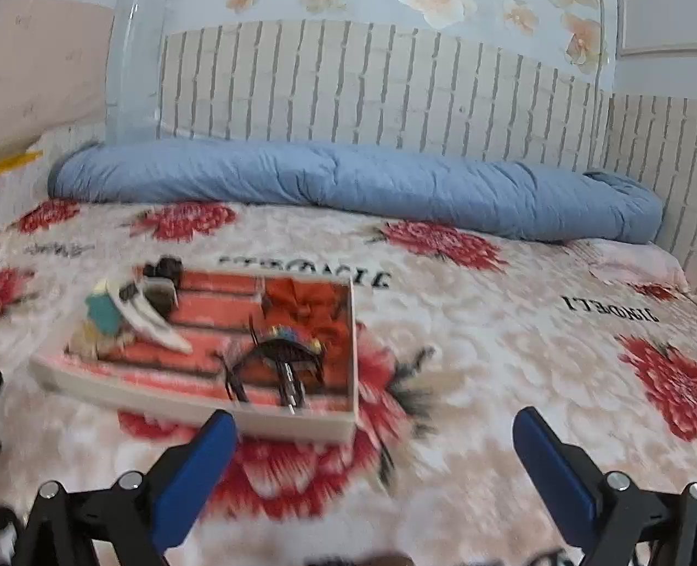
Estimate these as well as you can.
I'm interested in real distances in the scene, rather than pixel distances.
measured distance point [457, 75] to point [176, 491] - 131.7 cm
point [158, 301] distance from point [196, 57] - 118.6 cm
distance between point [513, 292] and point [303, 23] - 114.7 cm
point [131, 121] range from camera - 108.3 cm
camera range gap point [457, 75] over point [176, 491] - 94.8 cm
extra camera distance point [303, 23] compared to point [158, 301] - 61.3 cm
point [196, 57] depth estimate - 100.4 cm
